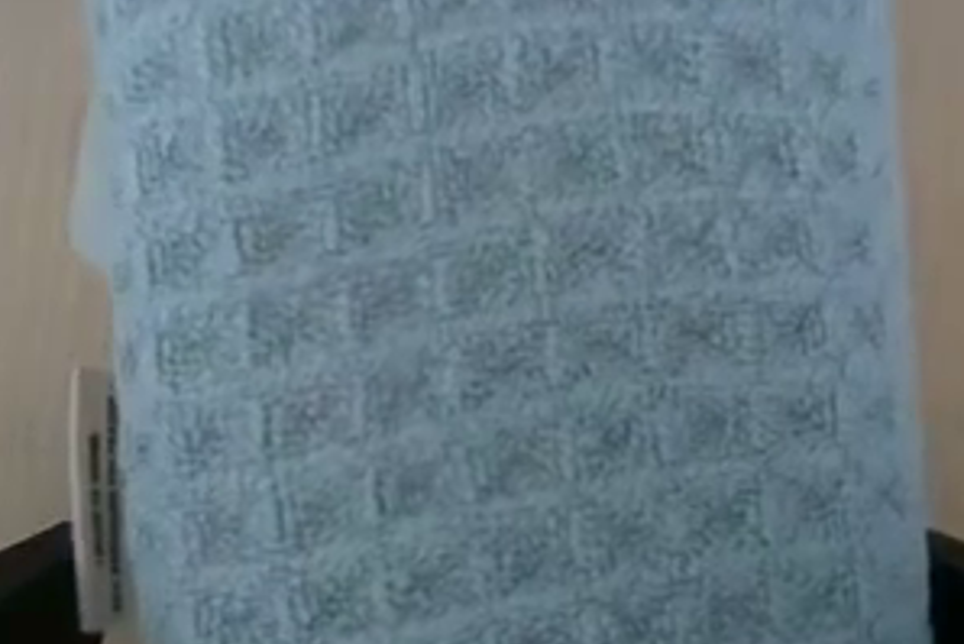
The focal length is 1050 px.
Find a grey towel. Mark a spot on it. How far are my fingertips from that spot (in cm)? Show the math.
Where the fingertips would meet: pixel (478, 558), depth ≈ 11.0 cm
Grey towel: pixel (490, 8), depth ≈ 8.0 cm
Ahead = object depth − fingertip depth = 8.0 − 11.0 = -3.0 cm
Right of the fingertips ≈ -0.2 cm
Down from the fingertips ≈ -4.7 cm
Distance = √(ahead² + right² + down²) = √((-3.0)² + (-0.2)² + (-4.7)²) = 5.6 cm
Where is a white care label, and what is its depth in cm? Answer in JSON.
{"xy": [95, 622], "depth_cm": 9.8}
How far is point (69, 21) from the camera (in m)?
0.111
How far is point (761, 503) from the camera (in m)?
0.084
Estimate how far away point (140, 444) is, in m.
0.083
